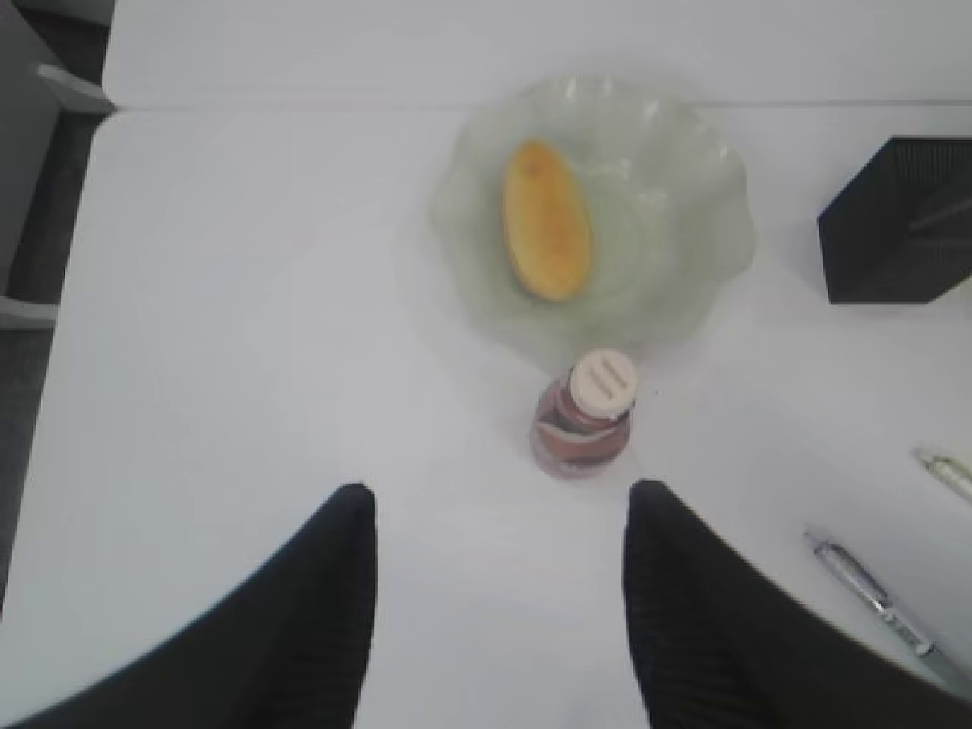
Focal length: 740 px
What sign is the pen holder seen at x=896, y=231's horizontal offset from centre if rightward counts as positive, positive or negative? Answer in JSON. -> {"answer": "positive"}
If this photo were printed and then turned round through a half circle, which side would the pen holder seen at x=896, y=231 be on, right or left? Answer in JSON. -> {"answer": "left"}
